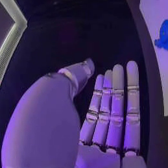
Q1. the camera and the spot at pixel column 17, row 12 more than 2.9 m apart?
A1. no

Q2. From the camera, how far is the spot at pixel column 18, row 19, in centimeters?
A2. I'd say 139.7 cm.

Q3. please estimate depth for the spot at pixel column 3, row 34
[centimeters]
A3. Approximately 119.5 cm.

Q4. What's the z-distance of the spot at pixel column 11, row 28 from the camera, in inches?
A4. Close to 52.7 in.

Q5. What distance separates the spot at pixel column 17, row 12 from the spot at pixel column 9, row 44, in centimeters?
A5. They're about 63.6 cm apart.

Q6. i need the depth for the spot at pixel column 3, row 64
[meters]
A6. Somewhere near 1.200 m.

